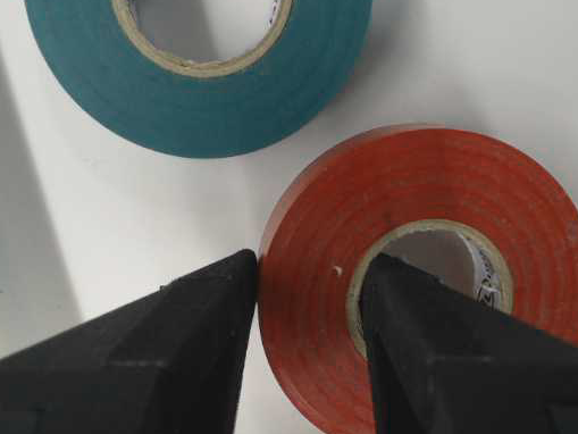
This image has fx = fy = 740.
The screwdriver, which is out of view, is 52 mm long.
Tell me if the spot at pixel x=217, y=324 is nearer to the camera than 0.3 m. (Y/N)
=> Y.
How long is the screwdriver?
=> 52 mm long
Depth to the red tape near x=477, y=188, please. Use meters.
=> About 0.15 m.
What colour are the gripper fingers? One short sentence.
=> The gripper fingers are black.
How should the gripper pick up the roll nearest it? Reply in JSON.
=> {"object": "roll of tape", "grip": "one finger in the centre hole, one on the outer edge", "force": "gentle but firm"}
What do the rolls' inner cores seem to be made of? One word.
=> Cardboard
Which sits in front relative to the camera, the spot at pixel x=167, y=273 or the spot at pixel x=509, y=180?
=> The spot at pixel x=509, y=180.
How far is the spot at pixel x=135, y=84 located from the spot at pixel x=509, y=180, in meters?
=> About 0.08 m.
